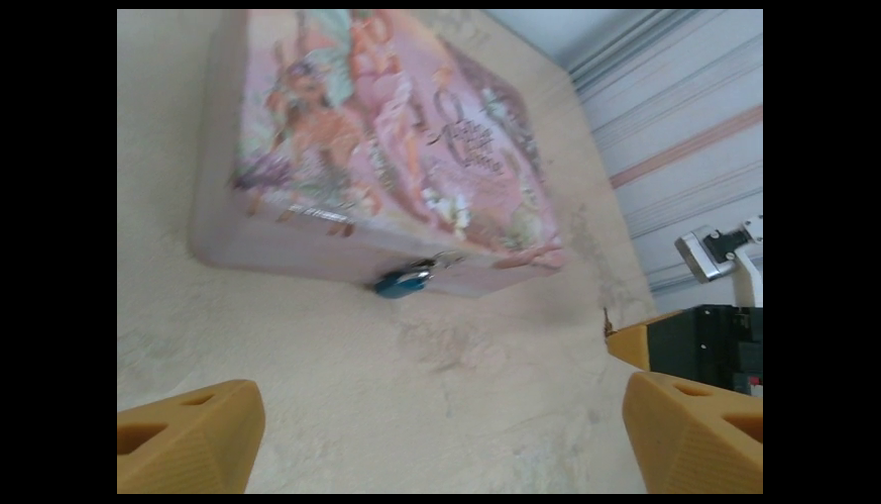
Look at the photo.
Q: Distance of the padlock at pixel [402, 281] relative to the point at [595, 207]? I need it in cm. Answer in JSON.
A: {"answer_cm": 48.7}
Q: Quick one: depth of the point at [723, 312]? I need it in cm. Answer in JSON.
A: {"answer_cm": 28.3}
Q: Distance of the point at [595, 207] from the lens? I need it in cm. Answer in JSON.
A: {"answer_cm": 63.7}
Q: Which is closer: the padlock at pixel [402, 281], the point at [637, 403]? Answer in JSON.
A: {"answer": "point at [637, 403]"}
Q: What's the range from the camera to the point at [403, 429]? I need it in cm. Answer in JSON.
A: {"answer_cm": 25.8}
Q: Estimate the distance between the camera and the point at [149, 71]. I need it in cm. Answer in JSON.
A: {"answer_cm": 22.7}
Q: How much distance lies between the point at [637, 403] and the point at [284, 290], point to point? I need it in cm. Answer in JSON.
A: {"answer_cm": 20.2}
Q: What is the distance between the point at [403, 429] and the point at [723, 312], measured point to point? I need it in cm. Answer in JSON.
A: {"answer_cm": 24.3}
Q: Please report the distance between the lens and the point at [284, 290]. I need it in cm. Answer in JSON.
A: {"answer_cm": 23.7}
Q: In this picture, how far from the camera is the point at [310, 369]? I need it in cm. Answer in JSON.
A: {"answer_cm": 23.0}
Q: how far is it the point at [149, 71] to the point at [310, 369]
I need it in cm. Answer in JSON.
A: {"answer_cm": 19.7}
